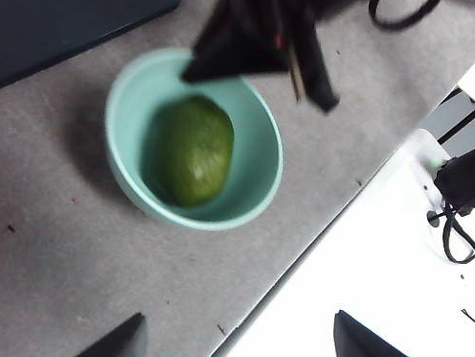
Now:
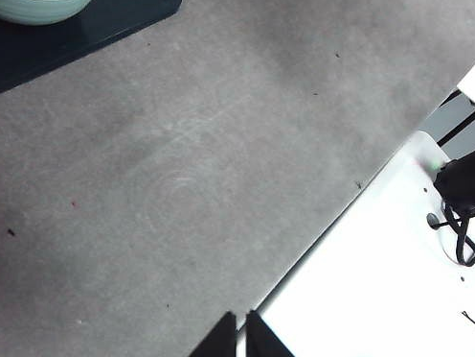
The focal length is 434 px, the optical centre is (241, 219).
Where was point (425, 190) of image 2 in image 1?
[425, 188]
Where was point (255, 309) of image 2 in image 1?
[254, 306]
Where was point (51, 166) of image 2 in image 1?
[51, 162]
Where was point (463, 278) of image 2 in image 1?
[462, 276]
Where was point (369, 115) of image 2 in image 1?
[369, 113]
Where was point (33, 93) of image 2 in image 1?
[33, 88]
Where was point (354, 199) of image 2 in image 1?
[355, 196]
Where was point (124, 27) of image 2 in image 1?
[125, 22]
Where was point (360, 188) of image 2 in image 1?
[360, 186]
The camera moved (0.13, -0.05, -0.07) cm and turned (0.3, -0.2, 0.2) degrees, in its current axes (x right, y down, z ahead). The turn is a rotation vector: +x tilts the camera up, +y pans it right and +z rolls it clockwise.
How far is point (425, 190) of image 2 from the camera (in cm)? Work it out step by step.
In image 1: (425, 188)
Lens distortion: small
With the camera's turn undone = (425, 188) rotated by (-0.3, 0.2, -0.2) degrees = (427, 190)
Shift in x = 427 - 425 = 2 px, too small to triangulate
Estimated depth ≈ 49.9 cm
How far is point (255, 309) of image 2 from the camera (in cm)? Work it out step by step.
In image 1: (254, 306)
Lens distortion: small
With the camera's turn undone = (254, 306) rotated by (-0.3, 0.2, -0.2) degrees = (256, 308)
Shift in x = 256 - 255 = 1 px, too small to triangulate
Estimated depth ≈ 34.5 cm
